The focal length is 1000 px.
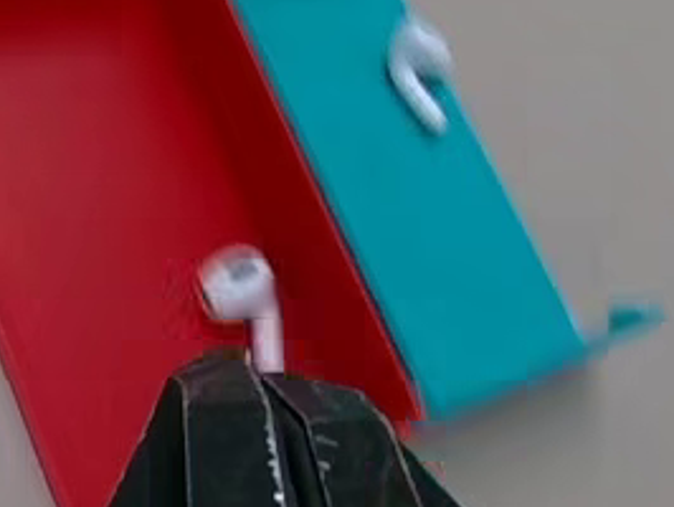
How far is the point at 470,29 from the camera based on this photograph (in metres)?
0.313

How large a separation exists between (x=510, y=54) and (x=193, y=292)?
13.6cm

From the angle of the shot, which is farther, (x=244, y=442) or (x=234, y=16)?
(x=234, y=16)

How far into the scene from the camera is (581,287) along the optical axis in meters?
0.283

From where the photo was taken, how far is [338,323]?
226mm

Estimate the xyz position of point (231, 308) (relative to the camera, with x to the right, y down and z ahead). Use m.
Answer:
(-0.024, 0.012, 0.227)

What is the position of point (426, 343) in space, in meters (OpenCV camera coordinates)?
(0.022, 0.022, 0.252)

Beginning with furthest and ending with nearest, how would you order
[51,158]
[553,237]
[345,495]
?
[553,237], [51,158], [345,495]

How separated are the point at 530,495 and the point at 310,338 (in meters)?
0.066

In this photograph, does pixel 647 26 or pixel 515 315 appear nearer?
pixel 515 315

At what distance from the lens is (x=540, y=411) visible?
0.258 meters

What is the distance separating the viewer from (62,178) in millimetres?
233

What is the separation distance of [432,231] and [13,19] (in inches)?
4.67

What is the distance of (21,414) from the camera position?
0.207m

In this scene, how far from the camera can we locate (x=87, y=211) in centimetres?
23.2

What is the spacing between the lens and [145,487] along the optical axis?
0.069 metres

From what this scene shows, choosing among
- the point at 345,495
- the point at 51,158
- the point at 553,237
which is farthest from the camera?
the point at 553,237

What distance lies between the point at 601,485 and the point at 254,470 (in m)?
0.205

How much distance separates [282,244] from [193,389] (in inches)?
6.26

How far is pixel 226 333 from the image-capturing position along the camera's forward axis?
0.231m

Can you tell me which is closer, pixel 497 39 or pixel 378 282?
pixel 378 282

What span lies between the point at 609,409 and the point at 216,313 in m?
0.108

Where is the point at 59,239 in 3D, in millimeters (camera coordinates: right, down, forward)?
(-63, -3, 226)
